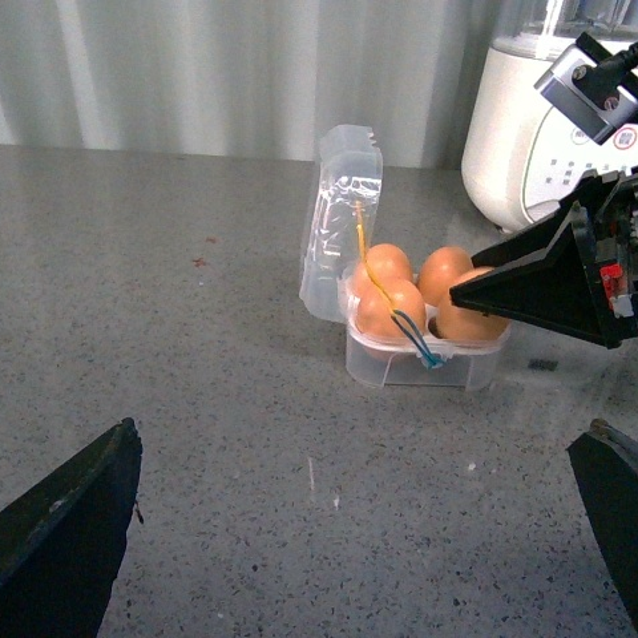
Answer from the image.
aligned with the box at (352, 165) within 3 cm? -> Yes
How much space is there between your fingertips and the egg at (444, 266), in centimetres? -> 26.7 cm
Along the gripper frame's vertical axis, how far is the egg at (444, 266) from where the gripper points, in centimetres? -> 7.0 cm down
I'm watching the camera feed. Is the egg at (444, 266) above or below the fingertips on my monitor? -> Above
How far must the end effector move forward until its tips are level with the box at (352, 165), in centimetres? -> 19.1 cm
